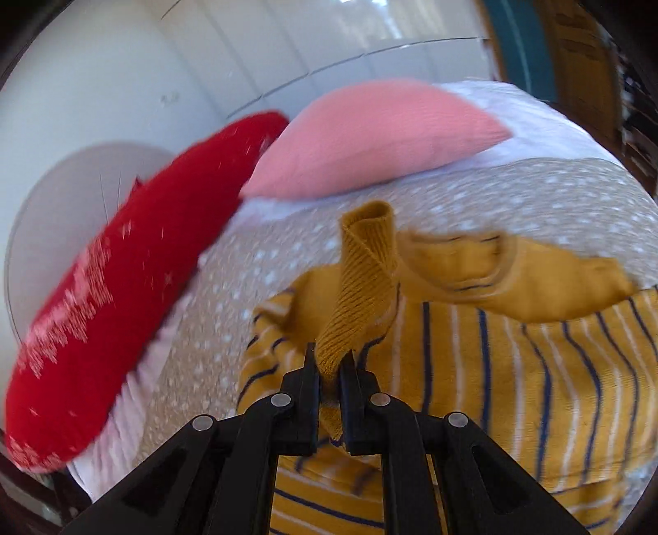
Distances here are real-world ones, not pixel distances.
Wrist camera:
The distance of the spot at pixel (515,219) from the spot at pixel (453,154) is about 0.12 m.
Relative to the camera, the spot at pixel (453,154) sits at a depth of 0.28 m.
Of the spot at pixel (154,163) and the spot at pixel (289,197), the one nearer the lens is the spot at pixel (289,197).
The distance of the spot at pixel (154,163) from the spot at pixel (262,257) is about 1.51 m.
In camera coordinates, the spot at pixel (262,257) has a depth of 0.39 m.
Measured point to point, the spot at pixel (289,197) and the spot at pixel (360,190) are 0.12 m apart.
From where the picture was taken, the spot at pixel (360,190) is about 0.39 m away.
